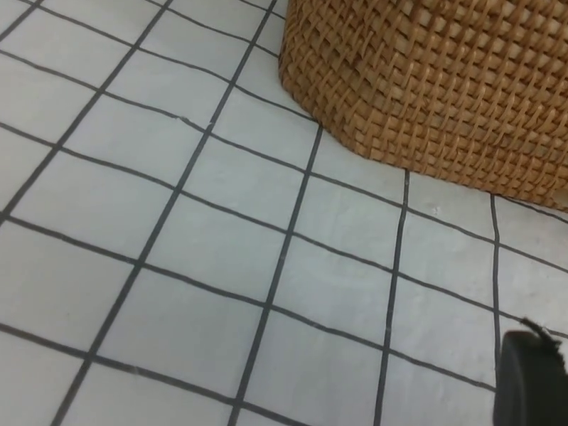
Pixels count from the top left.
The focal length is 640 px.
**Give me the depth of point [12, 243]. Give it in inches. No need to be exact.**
9 inches.

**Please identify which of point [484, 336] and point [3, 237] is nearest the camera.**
That would be point [3, 237].

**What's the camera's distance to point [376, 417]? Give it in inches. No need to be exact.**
Depth: 8 inches.

